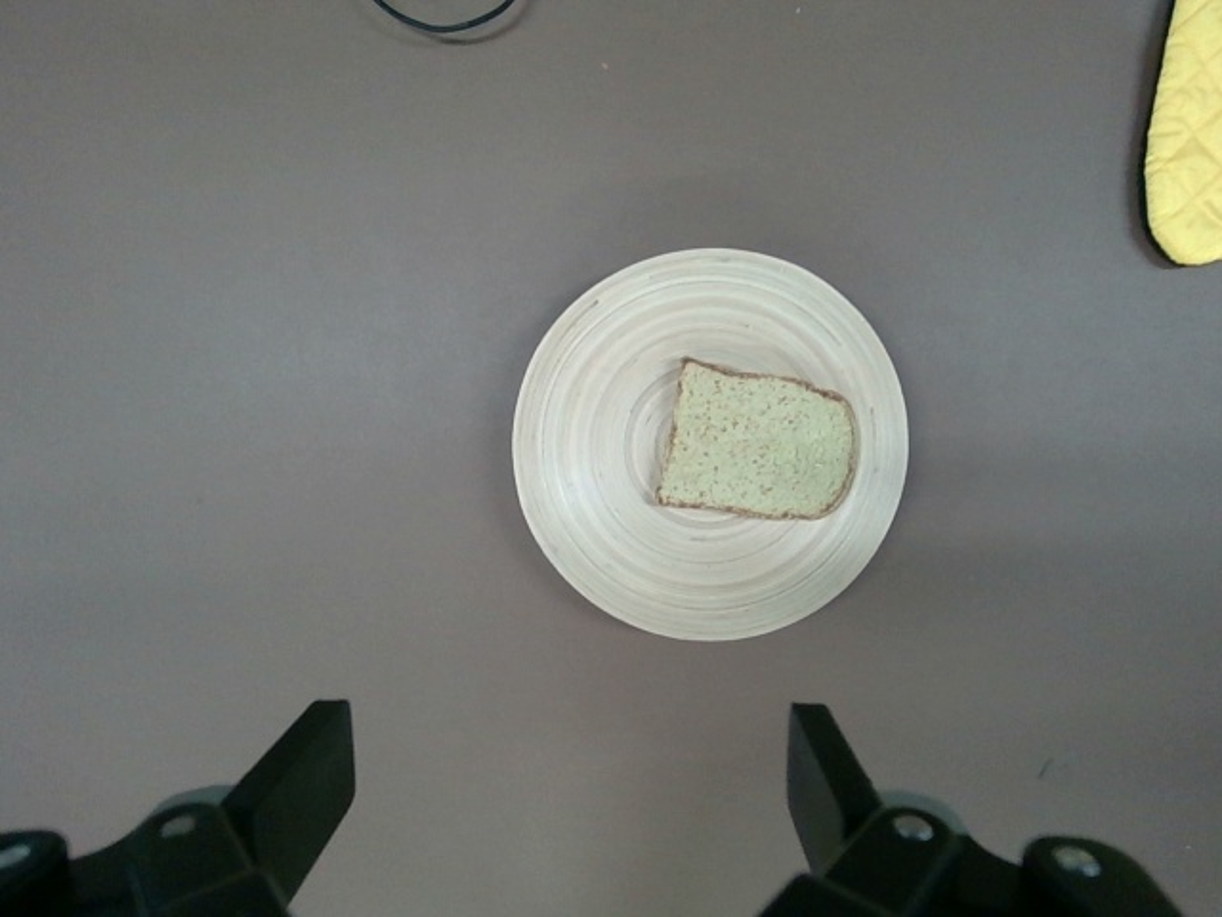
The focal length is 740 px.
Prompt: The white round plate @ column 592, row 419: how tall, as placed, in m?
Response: 0.042

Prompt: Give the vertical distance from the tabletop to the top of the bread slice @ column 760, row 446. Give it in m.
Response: 0.041

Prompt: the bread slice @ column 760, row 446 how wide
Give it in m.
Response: 0.140

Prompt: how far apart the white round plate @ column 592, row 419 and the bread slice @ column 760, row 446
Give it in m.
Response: 0.133

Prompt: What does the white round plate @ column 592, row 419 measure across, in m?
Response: 0.297

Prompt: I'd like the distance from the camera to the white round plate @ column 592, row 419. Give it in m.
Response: 0.588

